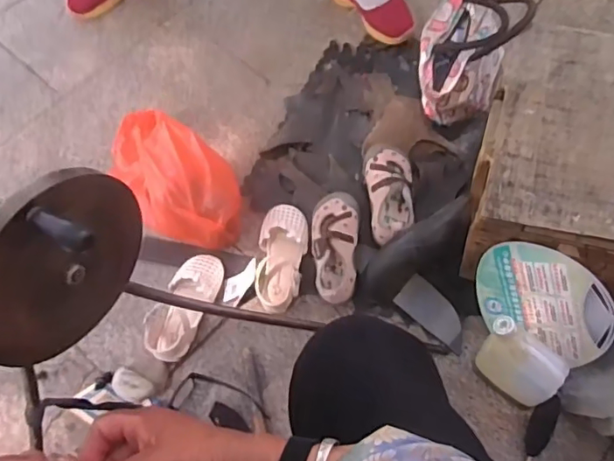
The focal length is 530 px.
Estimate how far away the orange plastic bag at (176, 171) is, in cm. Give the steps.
Edge pixels: (116, 131), (238, 239)
Physical span ~ 27.8 cm
Span in pixels = sqrt((238 - 116)**2 + (239 - 131)**2) = 163 px
Depth = focal length * physical span / span in pixels = 530 * 27.8 / 163 = 90.4 cm
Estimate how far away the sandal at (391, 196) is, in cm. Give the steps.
Edge pixels: (381, 148), (393, 237)
Physical span ~ 14.9 cm
Span in pixels = sqrt((393 - 381)**2 + (237 - 148)**2) = 90 px
Depth = focal length * physical span / span in pixels = 530 * 14.9 / 90 = 87.7 cm
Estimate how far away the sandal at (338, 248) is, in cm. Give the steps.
Edge pixels: (335, 192), (335, 304)
Physical span ~ 18.2 cm
Span in pixels = 304 - 192 = 112 px
Depth = focal length * physical span / span in pixels = 530 * 18.2 / 112 = 86.1 cm
